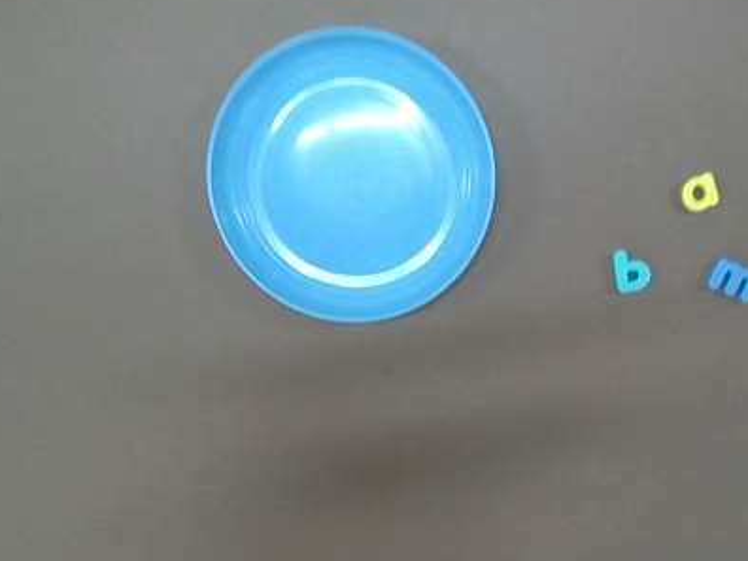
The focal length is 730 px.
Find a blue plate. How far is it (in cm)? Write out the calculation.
Location: (352, 165)
Edges: (350, 29), (350, 322)
Size in the image = 322 - 29 = 293 px
True size ≈ 19.8 cm
Distance = focal length × true size / size in the image = 730 × 19.8 / 293 = 49.3 cm
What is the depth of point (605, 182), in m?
0.533
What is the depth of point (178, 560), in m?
0.584
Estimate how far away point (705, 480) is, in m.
0.584
